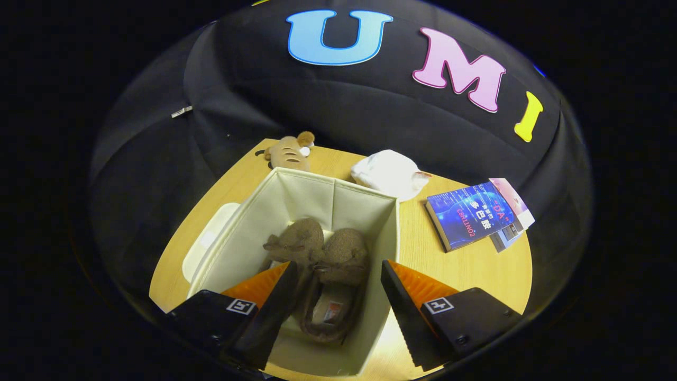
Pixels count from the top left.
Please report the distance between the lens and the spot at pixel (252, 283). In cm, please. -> Depth: 10 cm.
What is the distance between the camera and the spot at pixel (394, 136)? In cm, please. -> The spot at pixel (394, 136) sits about 54 cm away.
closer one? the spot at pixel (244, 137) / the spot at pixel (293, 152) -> The spot at pixel (293, 152), it seems.
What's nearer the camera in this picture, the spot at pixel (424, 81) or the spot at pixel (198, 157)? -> That's the spot at pixel (424, 81).
